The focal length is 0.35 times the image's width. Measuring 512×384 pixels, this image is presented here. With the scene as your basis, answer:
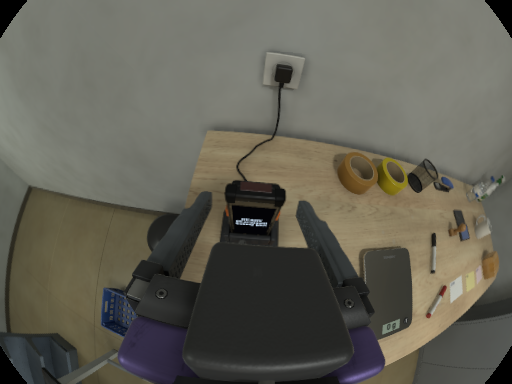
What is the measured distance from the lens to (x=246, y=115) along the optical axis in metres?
0.46

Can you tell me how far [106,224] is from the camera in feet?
3.79

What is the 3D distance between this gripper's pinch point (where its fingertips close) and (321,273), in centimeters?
13.0

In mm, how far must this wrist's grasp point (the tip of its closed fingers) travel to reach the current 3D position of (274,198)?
39

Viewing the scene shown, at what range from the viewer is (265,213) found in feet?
0.76

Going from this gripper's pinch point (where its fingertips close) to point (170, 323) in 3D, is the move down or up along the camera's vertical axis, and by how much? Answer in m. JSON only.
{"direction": "down", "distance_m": 0.028}

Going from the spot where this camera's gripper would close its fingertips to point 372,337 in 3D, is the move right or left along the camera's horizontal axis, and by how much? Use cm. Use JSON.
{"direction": "right", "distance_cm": 3.9}

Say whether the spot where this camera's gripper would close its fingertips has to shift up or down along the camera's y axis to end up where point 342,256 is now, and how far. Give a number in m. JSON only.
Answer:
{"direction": "down", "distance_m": 0.026}

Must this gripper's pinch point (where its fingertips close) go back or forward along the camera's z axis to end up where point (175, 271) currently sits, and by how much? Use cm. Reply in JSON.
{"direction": "back", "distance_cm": 8.9}

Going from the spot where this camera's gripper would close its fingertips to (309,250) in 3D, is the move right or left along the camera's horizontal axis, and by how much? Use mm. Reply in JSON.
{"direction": "right", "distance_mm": 16}

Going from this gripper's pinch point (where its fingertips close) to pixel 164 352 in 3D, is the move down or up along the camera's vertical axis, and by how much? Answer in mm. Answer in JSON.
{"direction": "down", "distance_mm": 31}

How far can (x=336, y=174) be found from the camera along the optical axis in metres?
0.46

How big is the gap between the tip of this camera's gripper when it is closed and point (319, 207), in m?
0.28

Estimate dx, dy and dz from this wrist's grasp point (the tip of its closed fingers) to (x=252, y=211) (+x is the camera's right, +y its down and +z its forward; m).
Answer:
(-0.004, 0.013, 0.060)

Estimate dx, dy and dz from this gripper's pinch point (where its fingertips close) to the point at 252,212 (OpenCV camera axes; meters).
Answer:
(-0.004, 0.015, 0.062)

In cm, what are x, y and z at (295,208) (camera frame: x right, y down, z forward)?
(8.9, 3.7, 39.7)

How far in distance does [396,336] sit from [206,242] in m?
0.53

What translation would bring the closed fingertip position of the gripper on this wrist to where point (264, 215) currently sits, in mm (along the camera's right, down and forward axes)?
(12, 20, 69)

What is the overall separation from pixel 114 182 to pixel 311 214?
3.729ft

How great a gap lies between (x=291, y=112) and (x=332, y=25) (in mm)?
255
